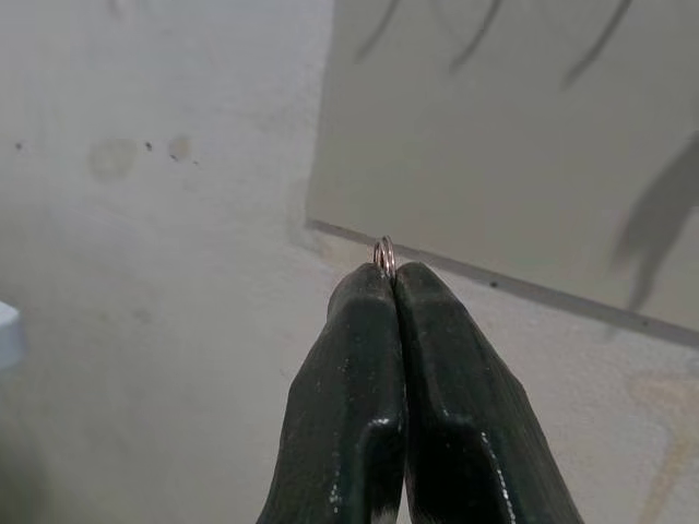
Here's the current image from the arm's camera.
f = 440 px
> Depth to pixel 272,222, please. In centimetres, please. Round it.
35cm
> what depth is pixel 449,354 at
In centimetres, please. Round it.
7cm
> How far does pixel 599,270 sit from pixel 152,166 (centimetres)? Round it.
37cm
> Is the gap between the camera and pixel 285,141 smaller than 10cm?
no
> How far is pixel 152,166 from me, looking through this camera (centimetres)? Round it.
40cm
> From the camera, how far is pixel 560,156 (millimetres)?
239mm
